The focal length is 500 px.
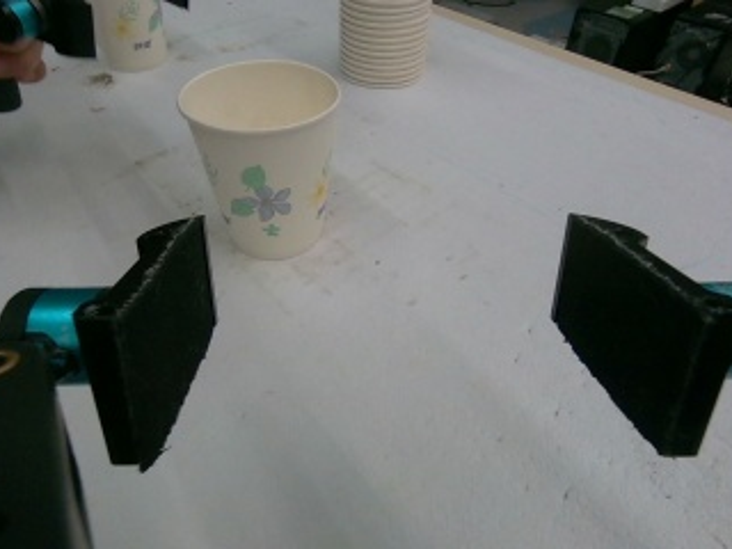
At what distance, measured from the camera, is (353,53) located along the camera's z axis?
1.306 ft

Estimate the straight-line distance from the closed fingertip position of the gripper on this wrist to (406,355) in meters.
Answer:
0.11

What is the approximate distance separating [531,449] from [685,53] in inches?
66.68

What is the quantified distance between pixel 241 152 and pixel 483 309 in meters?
0.13

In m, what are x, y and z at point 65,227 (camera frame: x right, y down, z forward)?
(-0.172, -0.027, 0.275)

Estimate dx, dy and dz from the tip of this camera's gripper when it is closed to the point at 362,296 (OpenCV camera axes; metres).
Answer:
(-0.006, 0.004, 0.133)

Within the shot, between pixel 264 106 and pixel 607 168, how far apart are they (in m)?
0.23

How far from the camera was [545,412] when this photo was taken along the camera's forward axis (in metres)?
0.20

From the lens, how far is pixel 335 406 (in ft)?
0.67

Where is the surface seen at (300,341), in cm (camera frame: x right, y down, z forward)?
(-3.0, 3.1, 22.5)

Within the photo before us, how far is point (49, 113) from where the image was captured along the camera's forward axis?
36.5 cm

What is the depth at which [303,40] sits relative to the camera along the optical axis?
475 mm

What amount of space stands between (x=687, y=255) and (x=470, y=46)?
291 millimetres

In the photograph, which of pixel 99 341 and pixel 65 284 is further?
pixel 65 284

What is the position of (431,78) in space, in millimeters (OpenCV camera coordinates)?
(55, -165, 421)

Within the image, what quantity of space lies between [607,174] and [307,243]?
7.94 inches

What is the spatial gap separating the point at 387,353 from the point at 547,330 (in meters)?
0.08

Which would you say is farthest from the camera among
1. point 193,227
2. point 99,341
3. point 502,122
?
point 502,122

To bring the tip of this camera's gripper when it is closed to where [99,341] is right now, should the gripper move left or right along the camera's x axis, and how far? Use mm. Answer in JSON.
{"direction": "left", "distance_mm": 42}

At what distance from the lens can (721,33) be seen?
4.602 feet

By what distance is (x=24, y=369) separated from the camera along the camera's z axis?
0.206ft

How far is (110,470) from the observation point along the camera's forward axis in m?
0.18

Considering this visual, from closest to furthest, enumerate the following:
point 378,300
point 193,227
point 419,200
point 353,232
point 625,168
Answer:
point 193,227, point 378,300, point 353,232, point 419,200, point 625,168

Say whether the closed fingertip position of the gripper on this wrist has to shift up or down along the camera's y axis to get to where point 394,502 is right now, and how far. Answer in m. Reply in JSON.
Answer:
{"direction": "down", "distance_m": 0.075}

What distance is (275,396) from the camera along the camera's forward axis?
0.20m

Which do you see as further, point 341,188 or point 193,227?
point 341,188

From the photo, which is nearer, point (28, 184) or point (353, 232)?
point (353, 232)
